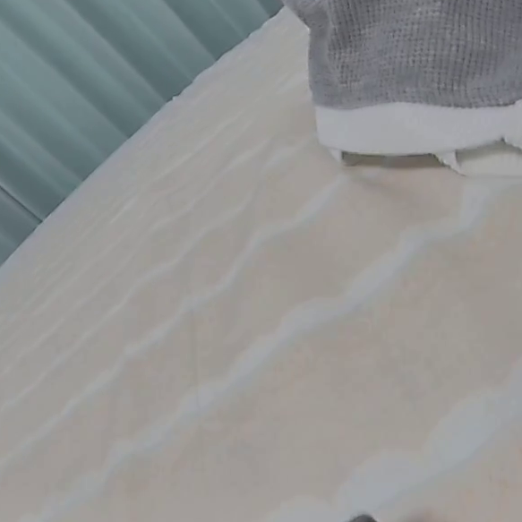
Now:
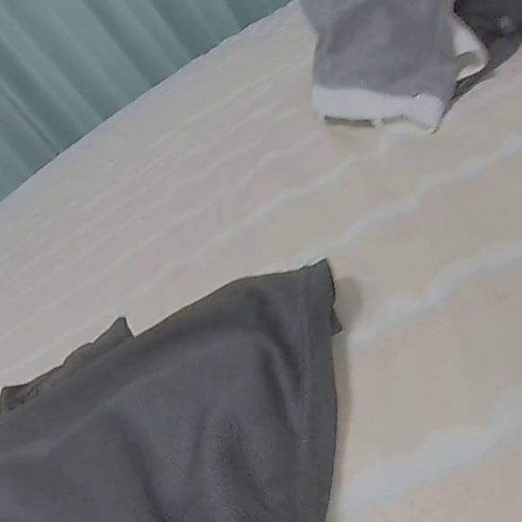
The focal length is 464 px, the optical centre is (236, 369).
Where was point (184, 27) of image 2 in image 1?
[159, 74]
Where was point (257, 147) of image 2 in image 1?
[242, 215]
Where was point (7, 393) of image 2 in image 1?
out of view
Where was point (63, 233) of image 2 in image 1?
[18, 343]
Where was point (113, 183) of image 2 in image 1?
[74, 271]
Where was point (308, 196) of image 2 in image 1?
[340, 320]
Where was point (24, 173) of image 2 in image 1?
[11, 248]
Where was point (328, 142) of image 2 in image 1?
[356, 201]
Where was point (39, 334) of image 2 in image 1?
out of view
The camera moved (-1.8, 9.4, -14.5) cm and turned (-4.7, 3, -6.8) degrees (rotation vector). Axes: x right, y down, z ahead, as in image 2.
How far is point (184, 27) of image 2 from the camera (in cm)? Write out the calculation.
Match in image 1: (159, 74)
Lens distortion: too large to triangulate
Estimated depth ≈ 128.9 cm
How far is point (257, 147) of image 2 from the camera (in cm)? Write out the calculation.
Match in image 1: (242, 215)
Lens distortion: too large to triangulate
Estimated depth ≈ 42.0 cm
